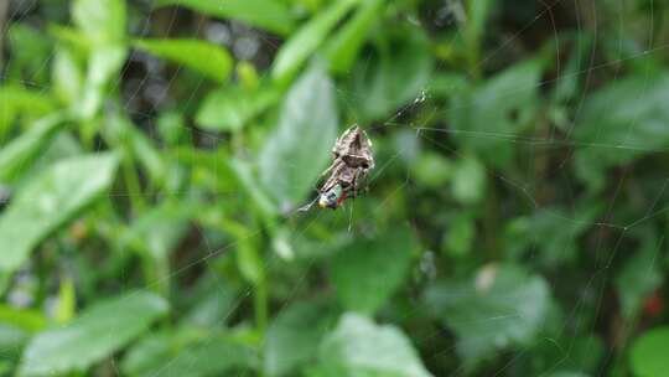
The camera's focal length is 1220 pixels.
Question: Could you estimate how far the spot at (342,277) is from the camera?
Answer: 54.0 centimeters

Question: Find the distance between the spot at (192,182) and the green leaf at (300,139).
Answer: 8.6 centimeters

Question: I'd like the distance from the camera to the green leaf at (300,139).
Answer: 51.6 centimeters

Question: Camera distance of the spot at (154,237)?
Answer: 58.1 centimeters

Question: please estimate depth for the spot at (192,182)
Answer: 58.1 centimeters

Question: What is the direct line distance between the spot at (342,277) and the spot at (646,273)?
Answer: 16.1 centimeters

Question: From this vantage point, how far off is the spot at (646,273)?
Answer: 60.0 centimeters

